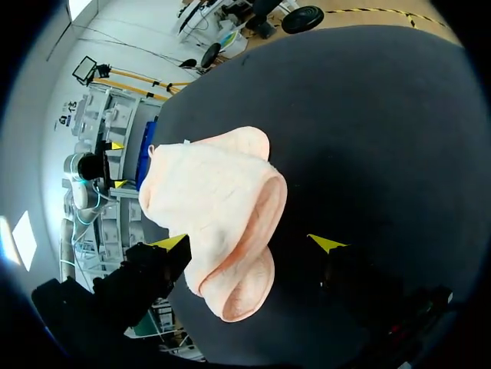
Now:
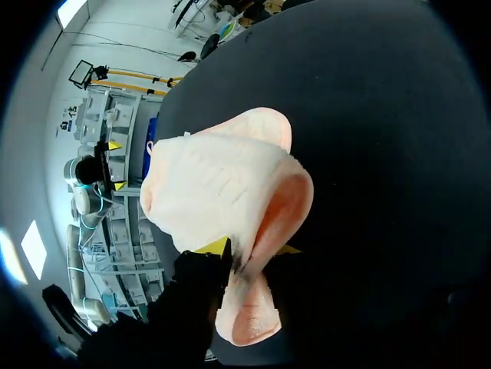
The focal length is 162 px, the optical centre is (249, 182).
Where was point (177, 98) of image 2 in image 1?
[177, 108]
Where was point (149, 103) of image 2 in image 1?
[147, 106]
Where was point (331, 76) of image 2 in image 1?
[306, 104]
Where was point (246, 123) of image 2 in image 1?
[236, 139]
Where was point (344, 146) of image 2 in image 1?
[310, 161]
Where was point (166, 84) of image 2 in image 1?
[166, 89]
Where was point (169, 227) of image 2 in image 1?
[166, 222]
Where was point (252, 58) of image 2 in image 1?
[246, 80]
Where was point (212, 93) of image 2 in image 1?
[211, 108]
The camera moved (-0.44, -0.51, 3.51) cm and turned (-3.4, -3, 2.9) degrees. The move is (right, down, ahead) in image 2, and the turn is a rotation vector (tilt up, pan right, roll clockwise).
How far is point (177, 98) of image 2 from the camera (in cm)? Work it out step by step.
Match in image 1: (177, 108)
Lens distortion: too large to triangulate
Depth ≈ 40.9 cm
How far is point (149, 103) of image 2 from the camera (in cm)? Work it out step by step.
Match in image 1: (147, 106)
Lens distortion: too large to triangulate
Depth ≈ 160.6 cm
